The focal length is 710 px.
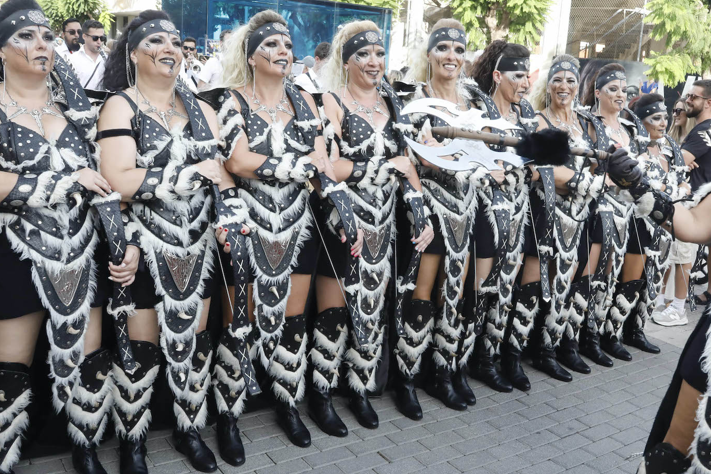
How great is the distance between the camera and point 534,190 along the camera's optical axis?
4.70 m

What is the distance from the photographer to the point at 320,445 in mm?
3831

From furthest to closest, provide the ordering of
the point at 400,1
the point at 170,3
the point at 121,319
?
1. the point at 400,1
2. the point at 170,3
3. the point at 121,319

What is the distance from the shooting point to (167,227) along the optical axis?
10.7 feet

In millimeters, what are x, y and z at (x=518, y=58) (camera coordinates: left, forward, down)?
(-1053, 4520, -1147)

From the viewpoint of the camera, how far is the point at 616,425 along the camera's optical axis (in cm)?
421

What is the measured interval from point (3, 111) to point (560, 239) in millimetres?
3299

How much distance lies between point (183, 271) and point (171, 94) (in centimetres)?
83

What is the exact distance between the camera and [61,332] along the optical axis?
3.12 m

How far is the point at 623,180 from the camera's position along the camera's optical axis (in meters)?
2.58

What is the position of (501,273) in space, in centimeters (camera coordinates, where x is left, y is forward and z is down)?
(-95, 452, 23)

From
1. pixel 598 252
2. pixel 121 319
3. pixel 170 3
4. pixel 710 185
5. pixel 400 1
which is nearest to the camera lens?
pixel 710 185

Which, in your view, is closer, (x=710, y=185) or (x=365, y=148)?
(x=710, y=185)

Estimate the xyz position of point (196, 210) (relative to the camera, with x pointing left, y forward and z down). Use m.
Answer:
(0.72, 3.33, -0.12)

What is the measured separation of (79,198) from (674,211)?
240 centimetres

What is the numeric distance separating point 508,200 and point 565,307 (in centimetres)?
111

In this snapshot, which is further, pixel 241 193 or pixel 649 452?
pixel 241 193

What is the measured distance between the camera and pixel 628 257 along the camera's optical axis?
5.31 metres

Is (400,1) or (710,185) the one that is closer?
(710,185)

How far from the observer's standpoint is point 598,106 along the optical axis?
503cm

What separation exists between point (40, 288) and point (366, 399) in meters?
1.94

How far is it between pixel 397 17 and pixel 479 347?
2443 centimetres

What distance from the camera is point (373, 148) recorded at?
390 centimetres
